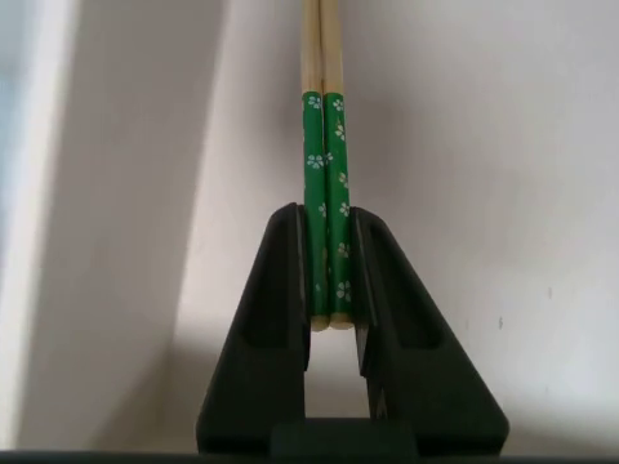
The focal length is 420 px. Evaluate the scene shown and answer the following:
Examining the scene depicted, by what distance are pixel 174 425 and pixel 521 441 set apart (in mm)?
228

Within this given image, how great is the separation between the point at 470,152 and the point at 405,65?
70mm

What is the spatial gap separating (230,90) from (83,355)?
0.185m

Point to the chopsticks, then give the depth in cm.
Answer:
(325, 193), 12.8 cm

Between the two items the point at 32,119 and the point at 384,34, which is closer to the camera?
the point at 32,119

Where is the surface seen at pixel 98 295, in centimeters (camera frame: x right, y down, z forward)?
(-10.3, 3.1, 20.1)

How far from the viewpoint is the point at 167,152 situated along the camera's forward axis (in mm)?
240

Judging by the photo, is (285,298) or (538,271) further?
(538,271)

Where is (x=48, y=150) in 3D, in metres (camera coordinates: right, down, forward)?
(-0.100, -0.031, 0.156)

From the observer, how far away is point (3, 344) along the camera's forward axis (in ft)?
0.520

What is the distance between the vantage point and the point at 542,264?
0.263 metres

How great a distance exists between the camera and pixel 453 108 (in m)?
0.269

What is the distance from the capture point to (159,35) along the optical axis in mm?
212

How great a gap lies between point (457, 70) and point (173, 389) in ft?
0.940

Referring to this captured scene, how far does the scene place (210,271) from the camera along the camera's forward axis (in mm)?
289

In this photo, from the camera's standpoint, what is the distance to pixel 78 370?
0.194 m

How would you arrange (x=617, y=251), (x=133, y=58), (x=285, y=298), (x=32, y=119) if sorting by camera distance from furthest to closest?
1. (x=617, y=251)
2. (x=133, y=58)
3. (x=32, y=119)
4. (x=285, y=298)

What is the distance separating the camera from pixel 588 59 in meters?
0.258
